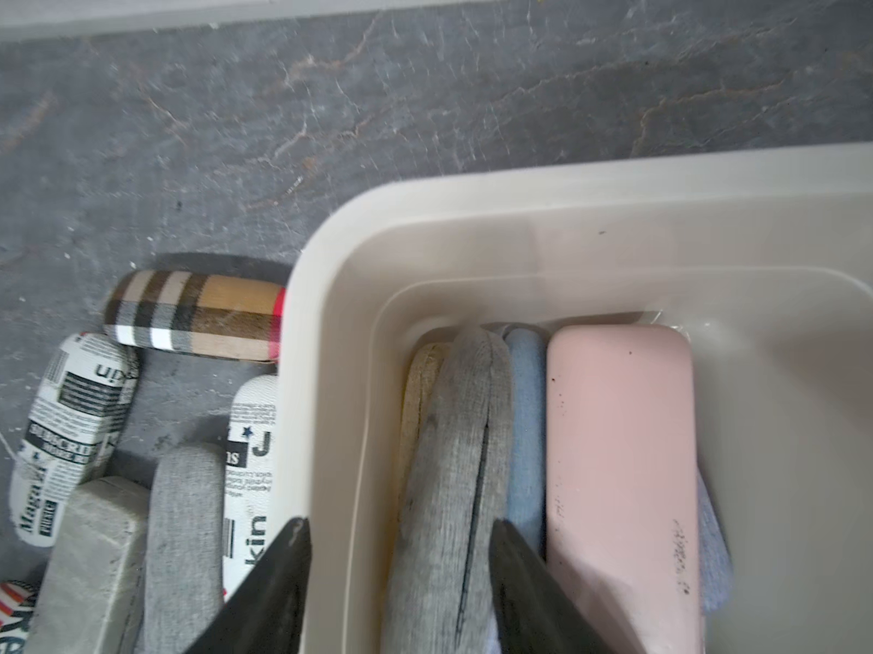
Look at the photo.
[request] Judging by the picture, is the gripper right of the plaid case at pixel 178,312 or left of it?
[reply] Right.
[request] If the cream rectangular plastic tub at pixel 781,253 is the reference, is the plaid case at pixel 178,312 closer to the camera or farther away?
[reply] Farther.
[request] If you use the plaid case at pixel 178,312 as a reference, is the cream rectangular plastic tub at pixel 781,253 on the left or the right in the photo?
[reply] Right.
